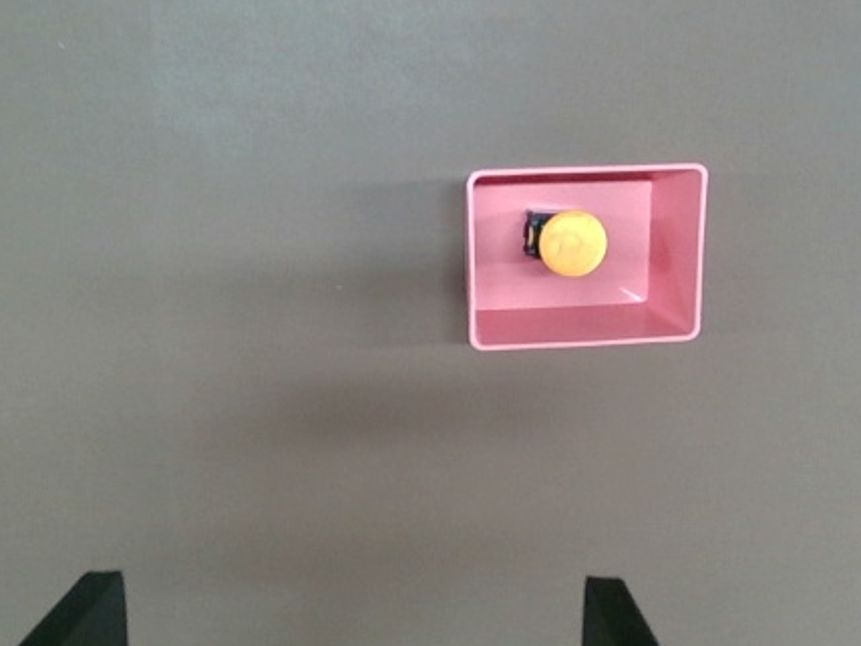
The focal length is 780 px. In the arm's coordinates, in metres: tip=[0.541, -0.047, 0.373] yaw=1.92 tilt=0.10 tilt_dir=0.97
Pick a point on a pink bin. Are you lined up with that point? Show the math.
Pink bin: at (642, 298)
Where the gripper would land: (361, 294)
Gap right in the picture: about 0.198 m
Gap up in the picture: about -0.007 m
Picture right, in the arm's axes = (cos(yaw), sin(yaw)) = (cos(1.92), sin(1.92)) = (-0.342, 0.940)
Picture up, in the arm's axes = (-sin(yaw), cos(yaw)) = (-0.940, -0.342)
Move = gap right * picture right + gap up * picture up = 0.198 * (-0.342, 0.940) + (-0.007) * (-0.940, -0.342) = (-0.061, 0.189) m
Target = tip + move = (0.541, -0.047) + (-0.061, 0.189) = (0.480, 0.142) m
Length of the move = sqrt((-0.061)^2 + 0.189^2) = 0.199 m
Lined up (within 0.02 m)? 0.199 >= 0.02, so no
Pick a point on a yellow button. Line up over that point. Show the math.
Yellow button: at (572, 244)
Where the gripper would land: (361, 294)
Gap right in the picture: about 0.124 m
Gap up in the picture: about 0.041 m
Picture right, in the arm's axes = (cos(yaw), sin(yaw)) = (cos(1.92), sin(1.92)) = (-0.342, 0.940)
Picture up, in the arm's axes = (-sin(yaw), cos(yaw)) = (-0.940, -0.342)
Move = gap right * picture right + gap up * picture up = 0.124 * (-0.342, 0.940) + 0.041 * (-0.940, -0.342) = (-0.081, 0.103) m
Target = tip + move = (0.541, -0.047) + (-0.081, 0.103) = (0.460, 0.056) m
Length of the move = sqrt((-0.081)^2 + 0.103^2) = 0.131 m
Lined up to begin with (within 0.02 m)? 0.131 >= 0.02, so no
